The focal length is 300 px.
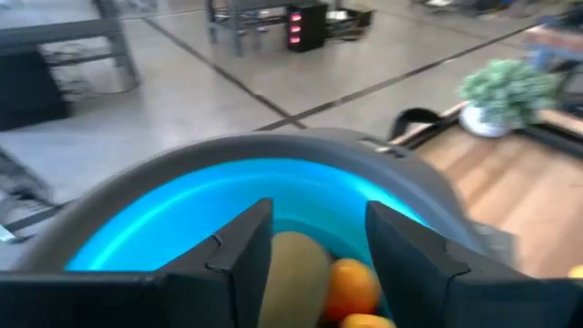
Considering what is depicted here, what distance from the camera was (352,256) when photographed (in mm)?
187

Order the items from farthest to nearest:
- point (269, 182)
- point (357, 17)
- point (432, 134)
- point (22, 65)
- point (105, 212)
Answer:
point (357, 17) > point (22, 65) > point (432, 134) > point (269, 182) > point (105, 212)

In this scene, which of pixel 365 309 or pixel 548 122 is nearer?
pixel 365 309

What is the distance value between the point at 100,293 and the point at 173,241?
0.152 m

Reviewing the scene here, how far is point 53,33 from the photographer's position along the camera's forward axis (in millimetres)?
2180

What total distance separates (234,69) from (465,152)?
9.672 feet

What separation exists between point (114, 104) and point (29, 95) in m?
0.535

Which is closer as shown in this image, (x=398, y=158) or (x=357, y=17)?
(x=398, y=158)

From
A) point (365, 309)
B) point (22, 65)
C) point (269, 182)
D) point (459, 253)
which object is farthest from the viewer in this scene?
point (22, 65)

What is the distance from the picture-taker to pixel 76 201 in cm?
14.1

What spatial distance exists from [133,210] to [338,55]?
378.2 cm

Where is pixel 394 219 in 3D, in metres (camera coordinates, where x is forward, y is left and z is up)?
(0.087, -0.030, -0.016)

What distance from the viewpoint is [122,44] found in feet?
8.511

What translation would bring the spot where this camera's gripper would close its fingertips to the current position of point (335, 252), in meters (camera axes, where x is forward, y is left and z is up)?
(0.084, -0.018, -0.038)

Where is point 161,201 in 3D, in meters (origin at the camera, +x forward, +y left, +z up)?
(0.170, 0.076, -0.021)

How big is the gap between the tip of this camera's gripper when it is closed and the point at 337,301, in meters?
0.082

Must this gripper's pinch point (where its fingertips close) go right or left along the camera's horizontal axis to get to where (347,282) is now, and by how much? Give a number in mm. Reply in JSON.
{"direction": "right", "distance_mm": 21}

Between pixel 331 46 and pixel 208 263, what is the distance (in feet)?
13.625

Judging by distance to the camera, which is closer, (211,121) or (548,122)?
(548,122)

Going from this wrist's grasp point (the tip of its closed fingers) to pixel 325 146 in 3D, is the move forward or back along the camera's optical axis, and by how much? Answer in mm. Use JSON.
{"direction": "forward", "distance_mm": 74}

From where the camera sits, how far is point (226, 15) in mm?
3698

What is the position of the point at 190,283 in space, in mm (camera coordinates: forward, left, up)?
(41, 14, -17)

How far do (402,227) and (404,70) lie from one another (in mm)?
3554

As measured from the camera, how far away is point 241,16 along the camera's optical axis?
139.73 inches

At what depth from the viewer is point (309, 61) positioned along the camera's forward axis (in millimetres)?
3408

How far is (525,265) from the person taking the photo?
1.213 ft

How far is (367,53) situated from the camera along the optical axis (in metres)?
3.662
